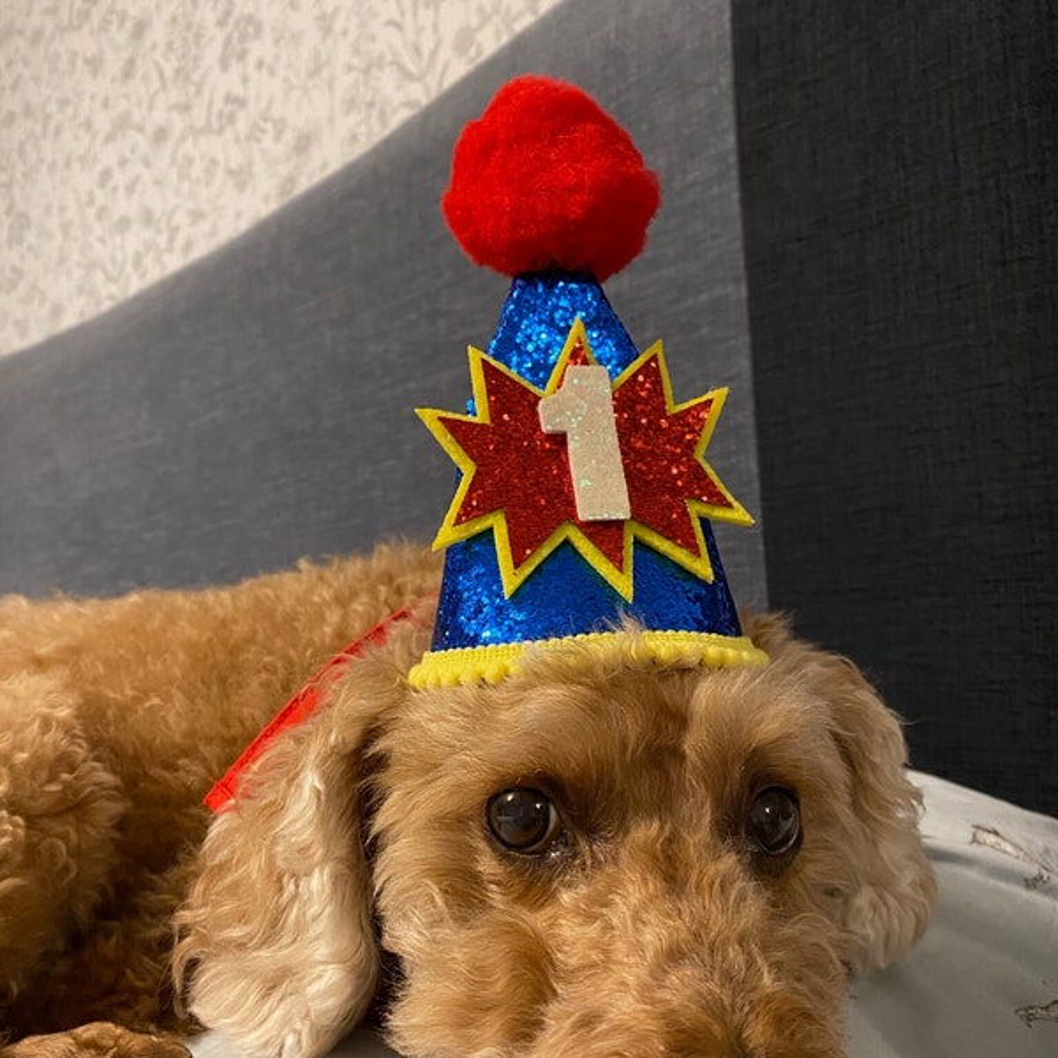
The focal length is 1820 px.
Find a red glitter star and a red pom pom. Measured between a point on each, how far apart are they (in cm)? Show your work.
Red glitter star: pixel (543, 476), depth ≈ 49.1 cm
Red pom pom: pixel (549, 184), depth ≈ 50.6 cm
Difference in the image plane ≈ 8.2 cm
Depth difference = 50.6 − 49.1 = 1.5 cm
Total distance = √(difference in the image plane² + depth difference²) = √(8.2² + 1.5²) = 8.3 cm
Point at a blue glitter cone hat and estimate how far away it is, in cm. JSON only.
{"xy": [570, 417], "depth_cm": 48.9}
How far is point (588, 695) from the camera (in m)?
0.470
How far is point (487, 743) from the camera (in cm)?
47.6
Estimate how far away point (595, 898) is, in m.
0.460
